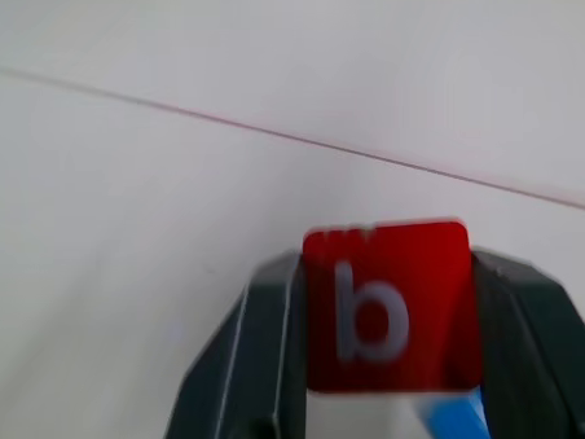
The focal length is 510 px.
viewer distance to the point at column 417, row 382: 9.0 centimeters.
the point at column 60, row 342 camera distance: 16.2 centimeters.
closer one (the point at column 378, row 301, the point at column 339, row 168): The point at column 378, row 301.
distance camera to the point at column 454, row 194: 18.4 centimeters.
